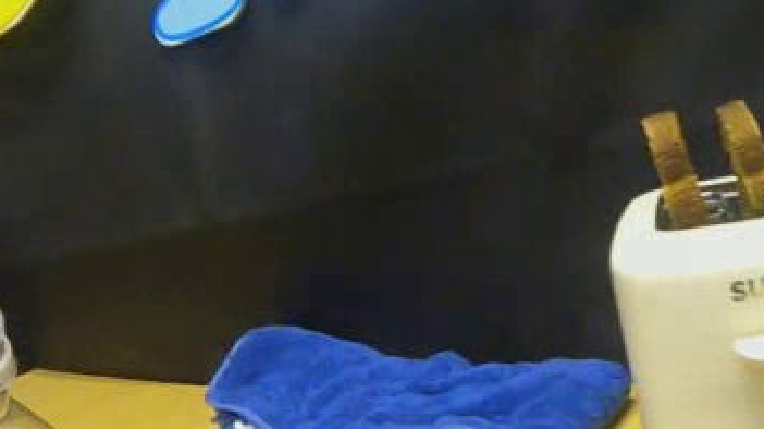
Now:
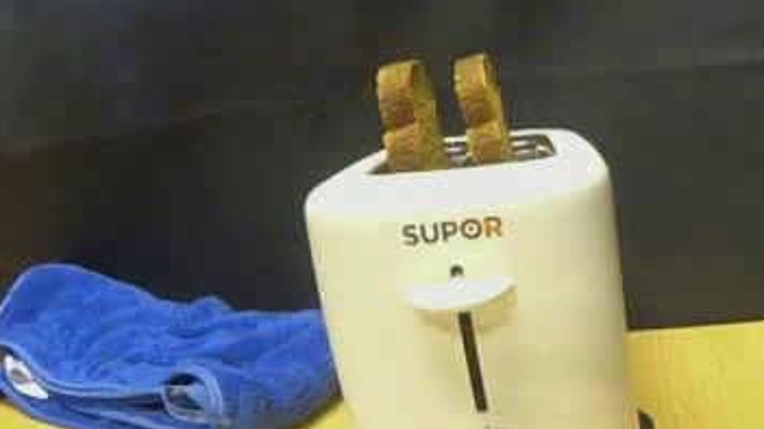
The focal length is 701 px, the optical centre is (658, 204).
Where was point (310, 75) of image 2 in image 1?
[538, 126]
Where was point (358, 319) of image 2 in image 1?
[673, 373]
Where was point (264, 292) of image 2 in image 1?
[504, 344]
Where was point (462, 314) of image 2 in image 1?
out of view
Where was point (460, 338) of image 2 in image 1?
out of view
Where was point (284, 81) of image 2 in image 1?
[515, 134]
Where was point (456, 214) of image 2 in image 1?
out of view
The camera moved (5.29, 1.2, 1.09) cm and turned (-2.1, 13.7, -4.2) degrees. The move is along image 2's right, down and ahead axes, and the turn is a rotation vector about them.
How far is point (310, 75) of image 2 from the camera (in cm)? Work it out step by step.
Match in image 1: (538, 126)
Lens distortion: too large to triangulate
Estimated depth ≈ 43.2 cm
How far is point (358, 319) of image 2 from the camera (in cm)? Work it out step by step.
Match in image 1: (673, 373)
Lens distortion: too large to triangulate
Estimated depth ≈ 24.3 cm
